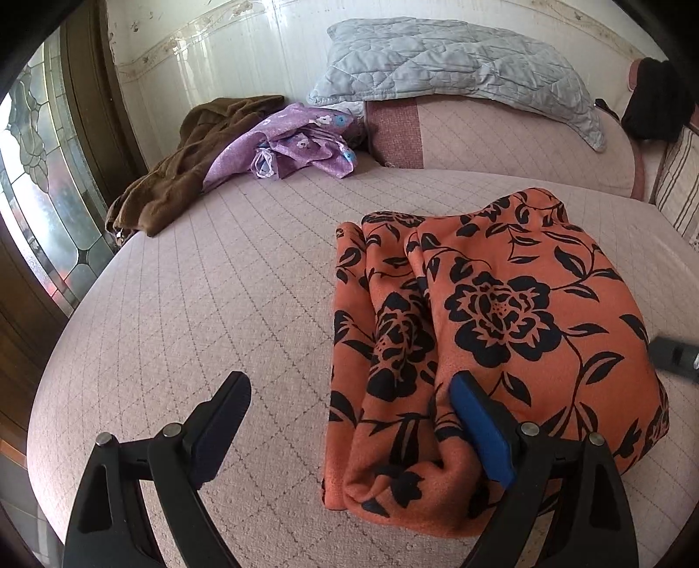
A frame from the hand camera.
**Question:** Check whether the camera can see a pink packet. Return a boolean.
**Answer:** False

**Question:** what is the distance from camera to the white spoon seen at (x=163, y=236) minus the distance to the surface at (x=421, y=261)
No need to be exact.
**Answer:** Not in frame

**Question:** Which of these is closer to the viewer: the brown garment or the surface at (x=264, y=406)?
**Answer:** The surface at (x=264, y=406)

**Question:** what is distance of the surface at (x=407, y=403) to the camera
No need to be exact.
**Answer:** 11 cm

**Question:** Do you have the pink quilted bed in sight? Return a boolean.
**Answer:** True

